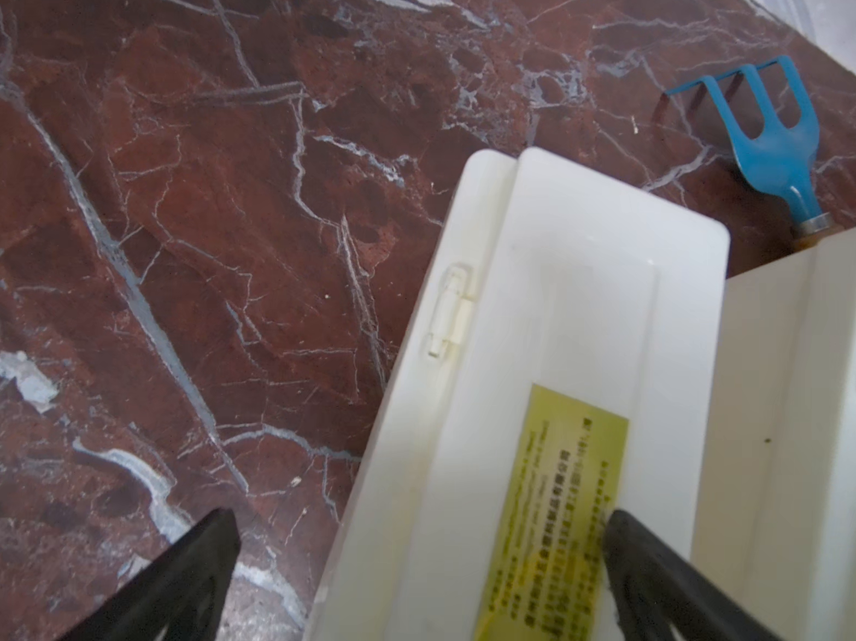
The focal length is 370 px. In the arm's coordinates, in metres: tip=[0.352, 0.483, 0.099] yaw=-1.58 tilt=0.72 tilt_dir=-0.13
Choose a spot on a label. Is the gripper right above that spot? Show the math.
Label: pixel (555, 486)
Where the gripper would land: (417, 525)
Gap right in the image ≈ 0.036 m
Gap up in the image ≈ 0.009 m
Image right, in the arm's axes = (cos(yaw), sin(yaw)) = (cos(-1.58), sin(-1.58)) = (-0.009, -1.000)
Image up, in the arm's axes = (-sin(yaw), cos(yaw)) = (1.000, -0.009)
Move = gap right × image right + gap up × image up = 0.036 × (-0.009, -1.000) + 0.009 × (1.000, -0.009) = (0.009, -0.036) m
New position = tip + move = (0.352, 0.483) + (0.009, -0.036) = (0.361, 0.447) m
Distance to move = √(0.009² + (-0.036)²) = 0.037 m
Lined up (within 0.02 m)? 0.037 ≥ 0.02, so no
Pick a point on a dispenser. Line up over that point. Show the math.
Dispenser: pixel (572, 280)
Where the gripper would land: (417, 525)
Gap right in the image ≈ 0.045 m
Gap up in the image ≈ 0.062 m
Image right, in the arm's axes = (cos(yaw), sin(yaw)) = (cos(-1.58), sin(-1.58)) = (-0.009, -1.000)
Image up, in the arm's axes = (-sin(yaw), cos(yaw)) = (1.000, -0.009)
Move = gap right × image right + gap up × image up = 0.045 × (-0.009, -1.000) + 0.062 × (1.000, -0.009) = (0.062, -0.046) m
New position = tip + move = (0.352, 0.483) + (0.062, -0.046) = (0.414, 0.437) m
Distance to move = √(0.062² + (-0.046)²) = 0.077 m
Lined up before moving (within 0.02 m)? 0.077 ≥ 0.02, so no
